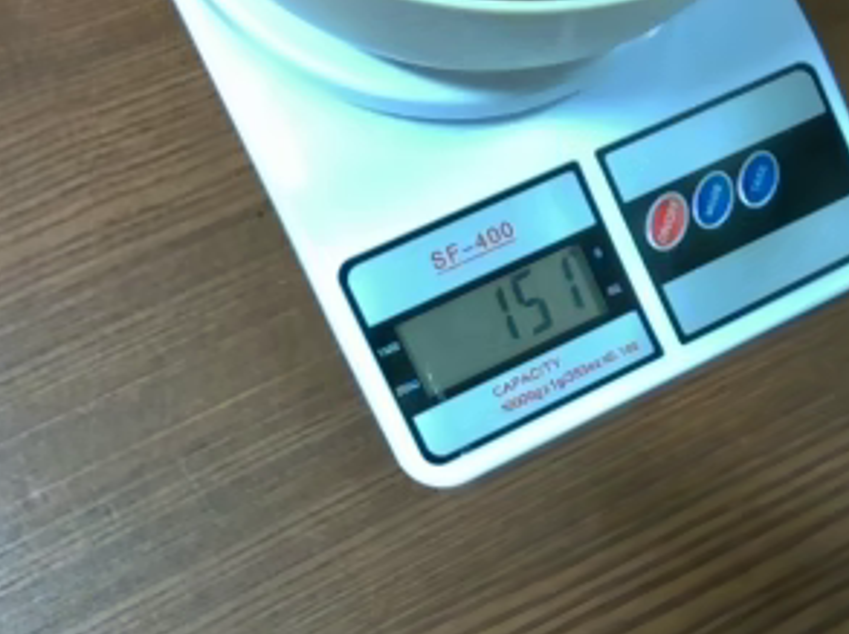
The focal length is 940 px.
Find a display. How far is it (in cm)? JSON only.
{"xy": [528, 305], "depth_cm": 24.1}
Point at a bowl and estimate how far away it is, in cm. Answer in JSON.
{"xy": [444, 30], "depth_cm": 16.8}
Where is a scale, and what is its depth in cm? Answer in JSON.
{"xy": [572, 224], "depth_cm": 24.3}
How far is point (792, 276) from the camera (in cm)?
25.7
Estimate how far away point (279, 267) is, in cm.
25.0
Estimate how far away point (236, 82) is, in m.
0.231
